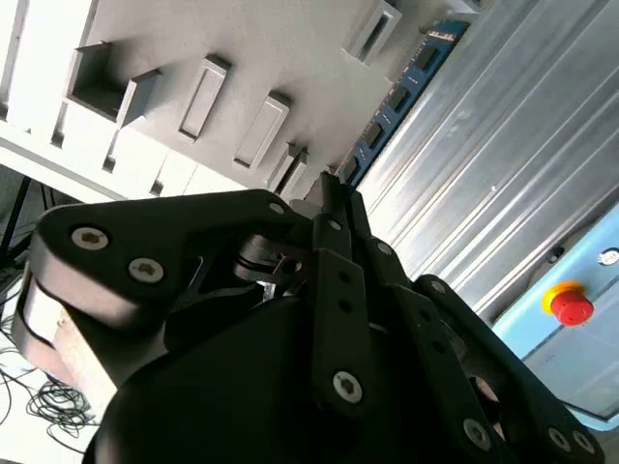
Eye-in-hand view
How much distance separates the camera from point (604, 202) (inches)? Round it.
About 13 inches.

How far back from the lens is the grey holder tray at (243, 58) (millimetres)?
I'd say 254 millimetres.

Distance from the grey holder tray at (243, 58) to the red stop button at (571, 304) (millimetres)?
It's about 315 millimetres.

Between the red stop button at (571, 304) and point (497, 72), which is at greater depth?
Probably the red stop button at (571, 304).

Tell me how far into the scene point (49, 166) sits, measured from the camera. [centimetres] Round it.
30 centimetres from the camera.

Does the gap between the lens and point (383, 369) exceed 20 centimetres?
no

